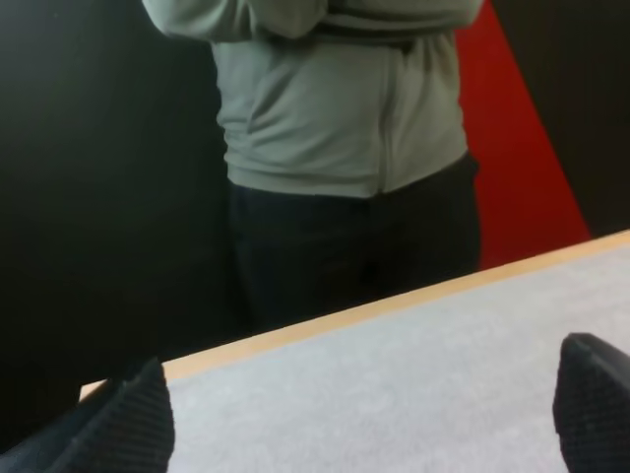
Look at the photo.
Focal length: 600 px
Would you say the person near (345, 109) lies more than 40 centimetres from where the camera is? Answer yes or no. yes
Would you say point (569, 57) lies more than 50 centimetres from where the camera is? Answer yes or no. yes
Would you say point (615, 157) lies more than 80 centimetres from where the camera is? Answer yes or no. yes
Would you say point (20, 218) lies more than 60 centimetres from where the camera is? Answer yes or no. yes
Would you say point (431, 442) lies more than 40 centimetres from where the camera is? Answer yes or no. yes
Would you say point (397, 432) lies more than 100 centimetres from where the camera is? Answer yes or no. no
